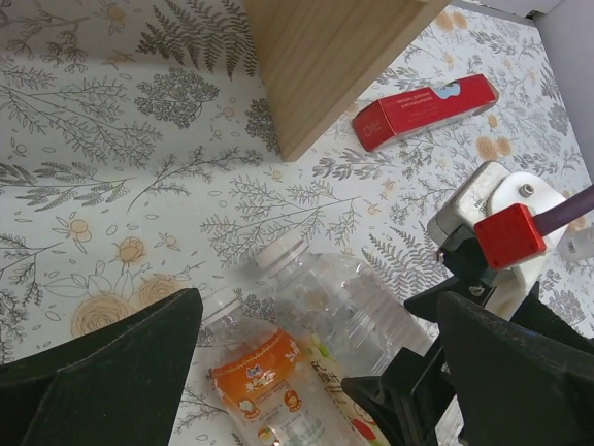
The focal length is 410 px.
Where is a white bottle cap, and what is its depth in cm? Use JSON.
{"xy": [290, 245], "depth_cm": 31.8}
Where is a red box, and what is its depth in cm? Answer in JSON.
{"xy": [406, 113], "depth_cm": 41.5}
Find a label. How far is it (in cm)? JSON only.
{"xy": [328, 371], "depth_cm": 29.5}
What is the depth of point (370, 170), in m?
0.436
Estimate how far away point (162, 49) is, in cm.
35.7
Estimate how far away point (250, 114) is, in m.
0.383
